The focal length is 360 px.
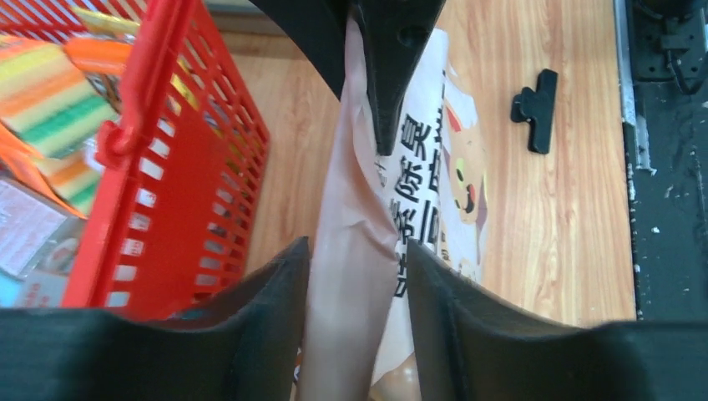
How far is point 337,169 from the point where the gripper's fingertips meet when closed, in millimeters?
53

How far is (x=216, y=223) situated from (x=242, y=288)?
24.8cm

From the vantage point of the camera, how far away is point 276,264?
11.5 cm

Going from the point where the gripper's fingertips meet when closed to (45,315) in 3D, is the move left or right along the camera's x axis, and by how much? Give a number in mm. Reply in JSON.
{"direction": "left", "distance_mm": 29}

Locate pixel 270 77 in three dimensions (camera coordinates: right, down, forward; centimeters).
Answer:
(-11.8, -16.5, 46.9)

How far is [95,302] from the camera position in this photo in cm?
18.2

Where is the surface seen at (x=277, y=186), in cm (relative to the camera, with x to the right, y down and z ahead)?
(-9.8, -2.0, 43.0)

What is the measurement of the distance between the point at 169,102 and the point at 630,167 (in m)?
0.436

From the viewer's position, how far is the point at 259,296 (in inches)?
3.48

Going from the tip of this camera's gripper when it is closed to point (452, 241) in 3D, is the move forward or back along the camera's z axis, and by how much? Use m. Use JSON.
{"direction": "forward", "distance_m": 0.120}

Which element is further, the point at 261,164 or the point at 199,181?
the point at 261,164

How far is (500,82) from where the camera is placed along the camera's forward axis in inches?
16.65

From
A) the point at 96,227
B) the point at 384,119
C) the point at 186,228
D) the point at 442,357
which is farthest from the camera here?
the point at 186,228

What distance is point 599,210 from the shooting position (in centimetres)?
37.2

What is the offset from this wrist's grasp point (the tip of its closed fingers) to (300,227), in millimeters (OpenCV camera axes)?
(-67, 10, 263)

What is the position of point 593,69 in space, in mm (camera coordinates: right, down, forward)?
(268, -155, 412)

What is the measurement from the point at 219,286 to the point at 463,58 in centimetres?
37.7

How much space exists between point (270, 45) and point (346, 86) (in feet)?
1.389

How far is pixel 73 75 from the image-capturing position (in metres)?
0.310

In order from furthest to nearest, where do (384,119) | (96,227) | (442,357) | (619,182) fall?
(619,182)
(96,227)
(384,119)
(442,357)

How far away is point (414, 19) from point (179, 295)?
26.6 cm

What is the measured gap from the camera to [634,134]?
38.5cm

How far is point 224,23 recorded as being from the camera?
1.506 feet

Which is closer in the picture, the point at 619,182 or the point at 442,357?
the point at 442,357

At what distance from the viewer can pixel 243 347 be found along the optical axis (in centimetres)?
6.6

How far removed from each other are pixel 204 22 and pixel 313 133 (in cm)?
19.4

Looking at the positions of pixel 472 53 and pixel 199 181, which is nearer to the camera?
pixel 199 181
